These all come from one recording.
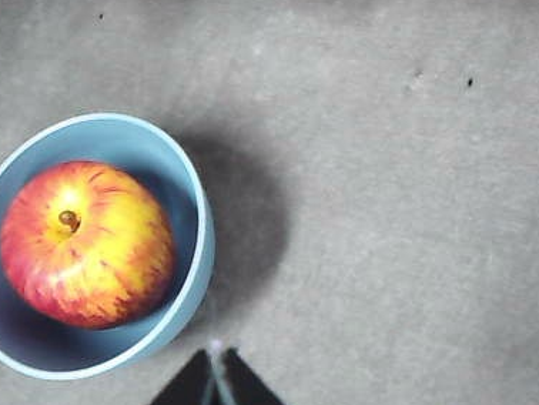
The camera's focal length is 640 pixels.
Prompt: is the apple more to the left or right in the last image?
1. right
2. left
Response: 2.

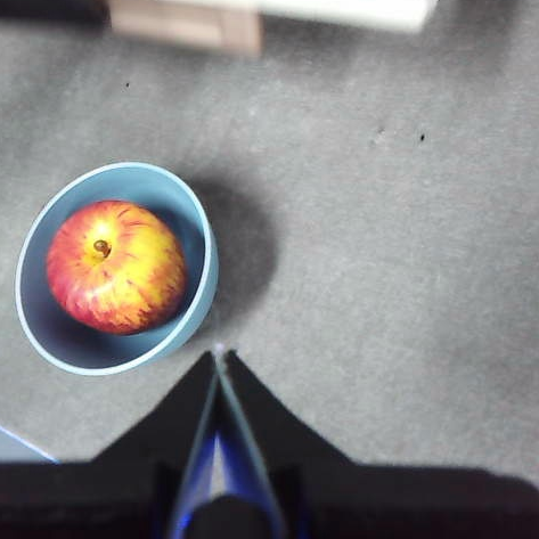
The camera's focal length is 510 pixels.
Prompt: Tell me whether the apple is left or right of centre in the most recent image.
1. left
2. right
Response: 1.

